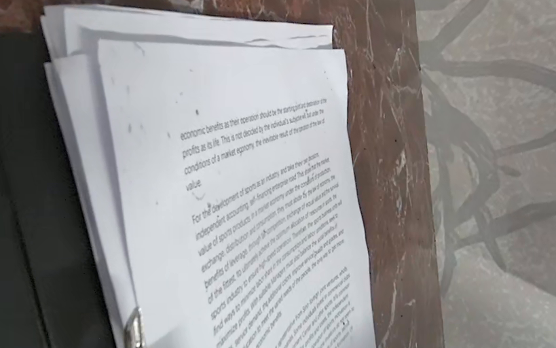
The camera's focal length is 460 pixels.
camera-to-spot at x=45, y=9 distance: 12 centimetres
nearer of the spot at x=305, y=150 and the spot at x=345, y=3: The spot at x=305, y=150
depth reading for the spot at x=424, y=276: 60 centimetres
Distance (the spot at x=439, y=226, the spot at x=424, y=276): 16 centimetres
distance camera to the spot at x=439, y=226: 73 centimetres
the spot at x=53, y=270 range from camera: 12 centimetres
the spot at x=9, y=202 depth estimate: 11 centimetres
